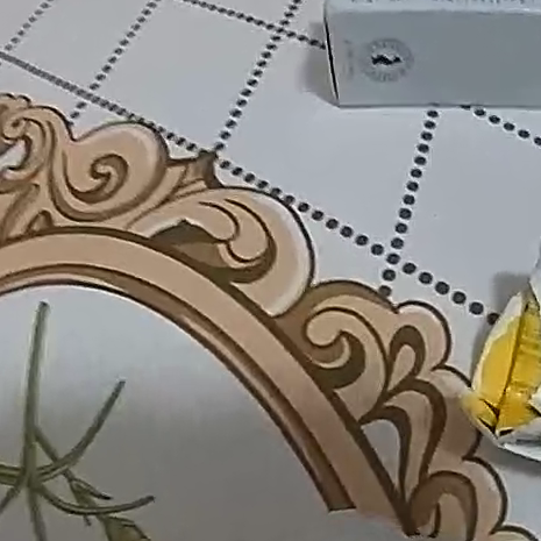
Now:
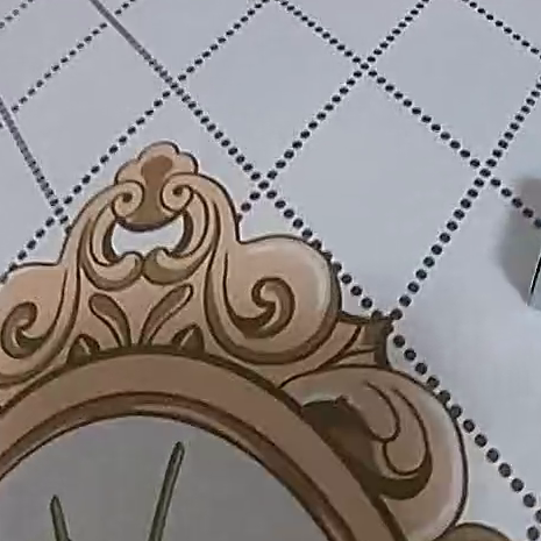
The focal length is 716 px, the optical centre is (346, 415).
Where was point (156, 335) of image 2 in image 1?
[11, 230]
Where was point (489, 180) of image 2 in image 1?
[285, 34]
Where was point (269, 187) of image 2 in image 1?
[93, 96]
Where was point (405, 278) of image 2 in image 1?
[222, 119]
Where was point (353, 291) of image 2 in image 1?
[177, 142]
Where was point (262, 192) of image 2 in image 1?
[87, 101]
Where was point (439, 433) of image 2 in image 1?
[277, 221]
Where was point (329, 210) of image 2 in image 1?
[148, 95]
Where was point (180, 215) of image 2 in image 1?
[20, 140]
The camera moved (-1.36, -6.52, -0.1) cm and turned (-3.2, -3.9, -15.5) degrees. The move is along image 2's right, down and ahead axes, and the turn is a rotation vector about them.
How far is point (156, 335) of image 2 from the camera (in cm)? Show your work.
Match in image 1: (11, 230)
Lens distortion: too large to triangulate
Estimated depth ≈ 19.1 cm
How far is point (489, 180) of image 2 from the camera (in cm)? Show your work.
Match in image 1: (285, 34)
Lens distortion: too large to triangulate
Estimated depth ≈ 20.6 cm
